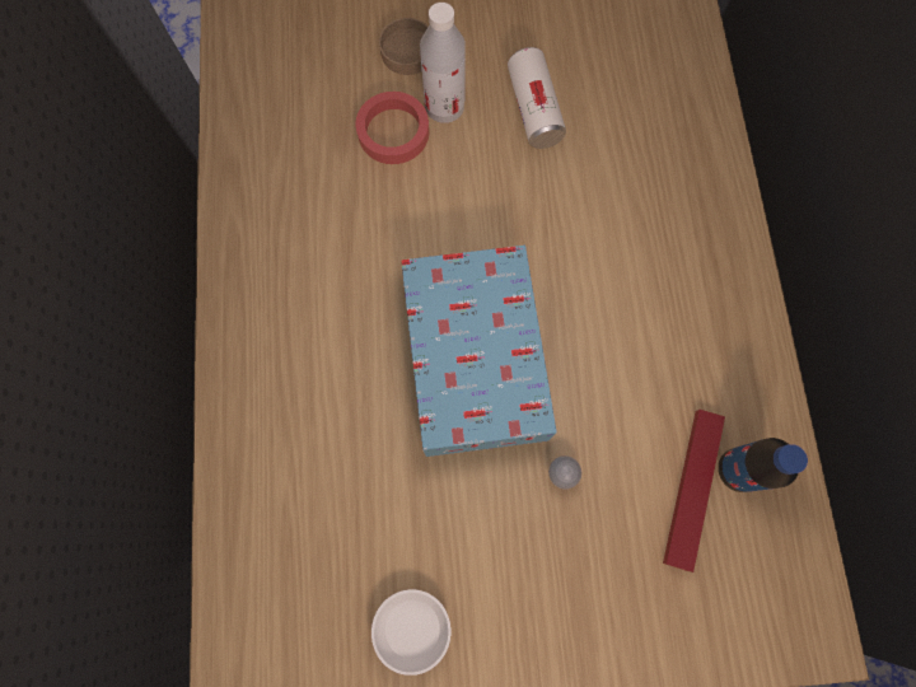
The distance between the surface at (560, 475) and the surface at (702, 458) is 18.1 cm.
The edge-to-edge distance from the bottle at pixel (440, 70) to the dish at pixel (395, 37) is 3.7 cm.
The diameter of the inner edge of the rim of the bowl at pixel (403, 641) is 8.4 cm.
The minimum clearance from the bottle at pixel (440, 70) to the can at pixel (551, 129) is 6.9 cm.
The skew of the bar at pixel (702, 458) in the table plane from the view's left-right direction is 73°.
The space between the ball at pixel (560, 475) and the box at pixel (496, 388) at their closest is 2.4 cm.
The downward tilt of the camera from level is 75°.
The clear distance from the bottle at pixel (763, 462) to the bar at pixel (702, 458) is 0.8 cm.
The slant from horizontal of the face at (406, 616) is 0°.
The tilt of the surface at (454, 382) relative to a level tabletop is 0°.
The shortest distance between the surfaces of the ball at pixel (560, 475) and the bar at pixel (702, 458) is 12.1 cm.
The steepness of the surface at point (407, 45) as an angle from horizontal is 0°.
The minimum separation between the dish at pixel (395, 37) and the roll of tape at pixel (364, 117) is 4.5 cm.
